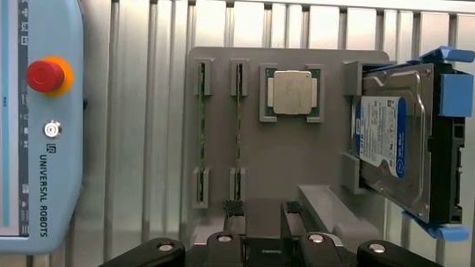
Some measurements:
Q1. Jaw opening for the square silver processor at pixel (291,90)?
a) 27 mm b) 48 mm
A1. b

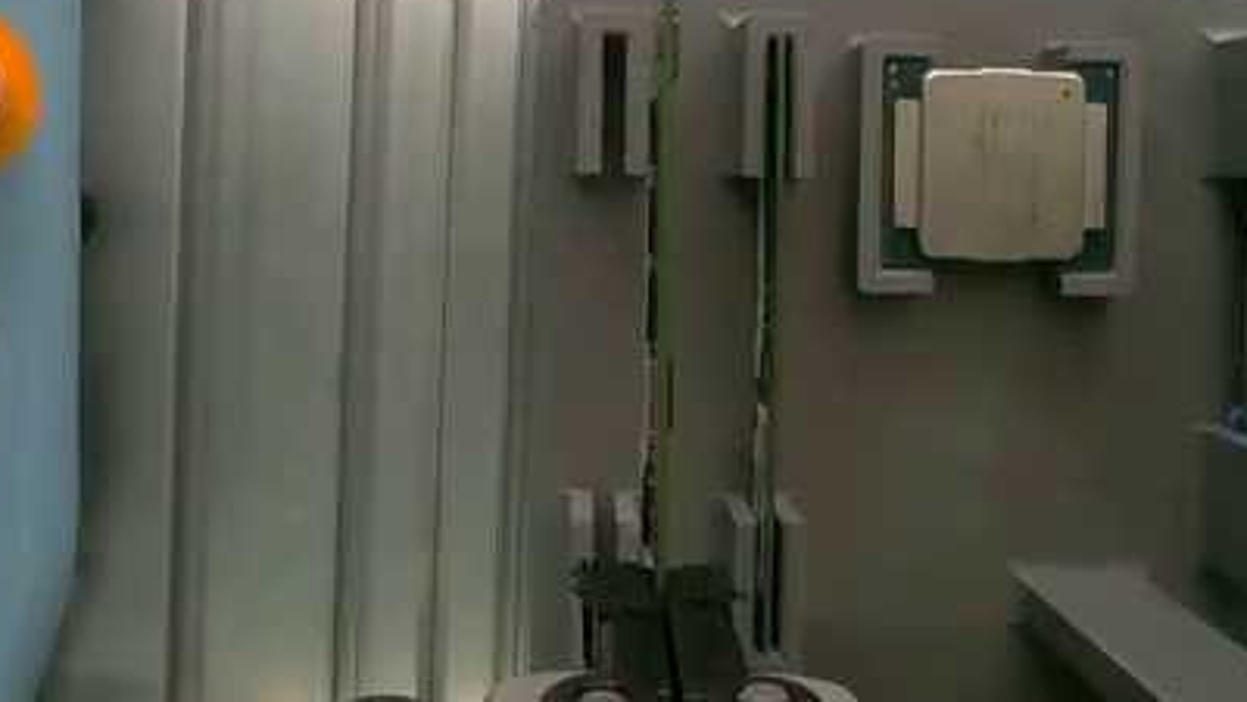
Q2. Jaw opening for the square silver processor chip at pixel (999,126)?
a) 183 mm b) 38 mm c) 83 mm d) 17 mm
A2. b

